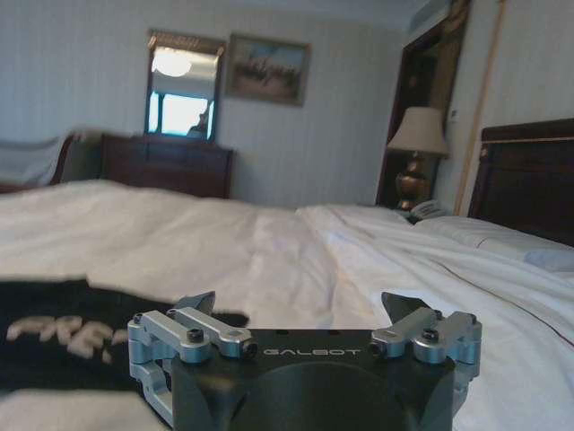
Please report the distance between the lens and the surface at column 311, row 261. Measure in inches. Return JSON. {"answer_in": 37.5}
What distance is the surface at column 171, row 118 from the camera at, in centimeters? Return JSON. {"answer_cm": 355.1}
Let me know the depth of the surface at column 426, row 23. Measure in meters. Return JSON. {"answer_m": 3.121}
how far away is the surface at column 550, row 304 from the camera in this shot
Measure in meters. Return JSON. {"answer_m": 0.528}
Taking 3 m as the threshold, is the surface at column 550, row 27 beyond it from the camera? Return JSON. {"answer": false}
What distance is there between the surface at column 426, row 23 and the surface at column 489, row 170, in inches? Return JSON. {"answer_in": 73.4}
